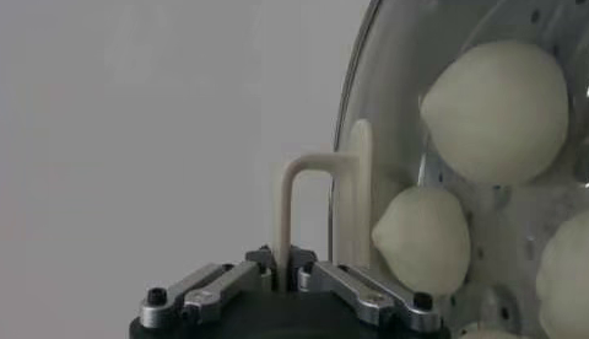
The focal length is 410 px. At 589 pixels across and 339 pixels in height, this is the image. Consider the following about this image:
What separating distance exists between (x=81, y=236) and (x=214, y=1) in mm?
351

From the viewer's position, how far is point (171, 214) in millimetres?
524

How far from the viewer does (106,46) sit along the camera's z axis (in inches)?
19.83

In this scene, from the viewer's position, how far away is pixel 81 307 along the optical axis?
50.9 cm

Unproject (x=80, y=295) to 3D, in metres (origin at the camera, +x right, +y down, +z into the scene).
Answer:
(-0.280, 0.164, 0.509)

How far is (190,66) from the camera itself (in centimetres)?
51.5

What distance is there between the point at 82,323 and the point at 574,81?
56.6 cm

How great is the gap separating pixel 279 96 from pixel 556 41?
34.7 cm

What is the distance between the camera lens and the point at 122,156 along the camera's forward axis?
1.694ft

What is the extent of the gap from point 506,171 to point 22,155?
0.544m

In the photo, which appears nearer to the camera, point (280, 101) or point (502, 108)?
point (502, 108)

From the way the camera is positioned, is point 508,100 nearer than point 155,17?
Yes

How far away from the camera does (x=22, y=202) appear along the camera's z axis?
1.639 feet

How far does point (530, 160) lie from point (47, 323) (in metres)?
0.565

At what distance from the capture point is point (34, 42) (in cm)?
49.0

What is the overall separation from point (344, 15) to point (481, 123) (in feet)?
1.202

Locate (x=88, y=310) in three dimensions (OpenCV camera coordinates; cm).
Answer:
(-26.8, 18.3, 51.0)

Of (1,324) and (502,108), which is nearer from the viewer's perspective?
(502,108)

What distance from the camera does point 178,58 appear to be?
0.512 metres

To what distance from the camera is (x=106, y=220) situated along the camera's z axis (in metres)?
0.514

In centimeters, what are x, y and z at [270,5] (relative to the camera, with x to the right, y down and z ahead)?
(-3.2, -21.3, 52.0)
